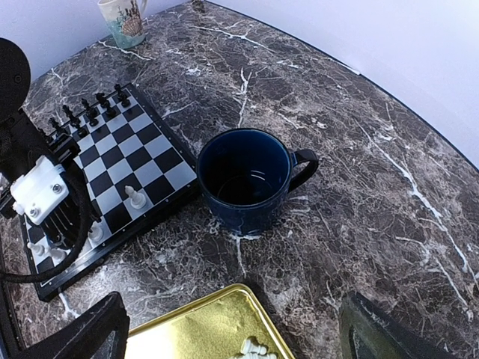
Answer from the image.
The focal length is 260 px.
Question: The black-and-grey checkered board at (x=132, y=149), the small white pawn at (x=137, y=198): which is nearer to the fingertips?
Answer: My pick is the small white pawn.

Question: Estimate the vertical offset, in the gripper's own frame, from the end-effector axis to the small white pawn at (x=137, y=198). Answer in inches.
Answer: In the end effector's frame, the vertical correction needed to align with the small white pawn at (x=137, y=198) is 2.3 inches down.

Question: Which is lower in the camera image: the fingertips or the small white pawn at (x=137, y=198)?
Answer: The fingertips are lower in the camera image.

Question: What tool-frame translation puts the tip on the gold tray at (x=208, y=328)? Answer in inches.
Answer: That's 1.0 inches left, 5.9 inches down and 3.2 inches forward.

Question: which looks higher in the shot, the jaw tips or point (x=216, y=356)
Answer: In the shot, the jaw tips appear higher than point (x=216, y=356).

